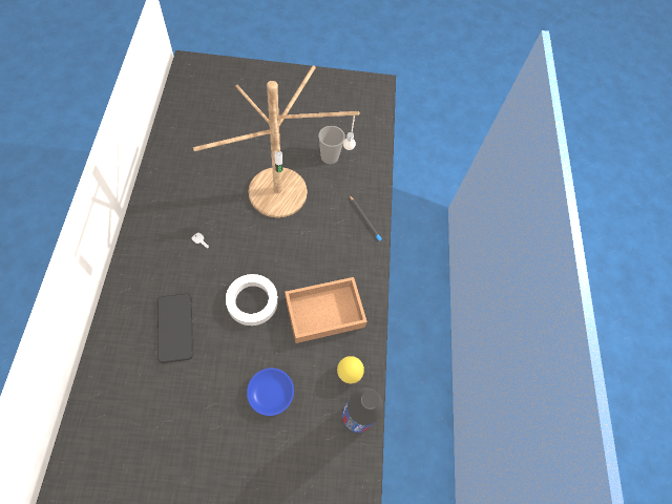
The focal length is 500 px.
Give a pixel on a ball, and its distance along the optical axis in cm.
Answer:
(350, 370), 104.4 cm

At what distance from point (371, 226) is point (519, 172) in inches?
18.34

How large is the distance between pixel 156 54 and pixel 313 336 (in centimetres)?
88.8

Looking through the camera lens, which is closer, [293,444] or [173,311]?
[293,444]

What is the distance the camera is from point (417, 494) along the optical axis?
1.650 m

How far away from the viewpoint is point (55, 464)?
3.206ft

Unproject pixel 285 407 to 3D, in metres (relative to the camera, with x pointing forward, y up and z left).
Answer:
(1.037, -0.320, 0.105)

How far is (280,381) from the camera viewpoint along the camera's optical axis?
1074mm

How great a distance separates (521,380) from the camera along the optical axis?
1.238m

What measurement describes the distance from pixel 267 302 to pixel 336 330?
17.4cm

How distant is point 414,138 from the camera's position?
2305mm

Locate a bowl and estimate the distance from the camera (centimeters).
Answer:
(270,392), 106.3 centimeters

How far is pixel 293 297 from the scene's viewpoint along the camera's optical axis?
1.156 metres

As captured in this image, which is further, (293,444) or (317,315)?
(317,315)

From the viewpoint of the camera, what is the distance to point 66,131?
2180 mm

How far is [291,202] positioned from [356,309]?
0.318m

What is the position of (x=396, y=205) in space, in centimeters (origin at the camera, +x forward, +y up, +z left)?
(213.8, 19.8, -25.6)

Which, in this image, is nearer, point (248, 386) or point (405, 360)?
point (248, 386)

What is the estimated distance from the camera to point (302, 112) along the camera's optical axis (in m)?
1.409

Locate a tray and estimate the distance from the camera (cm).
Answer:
(324, 310), 115.4 cm
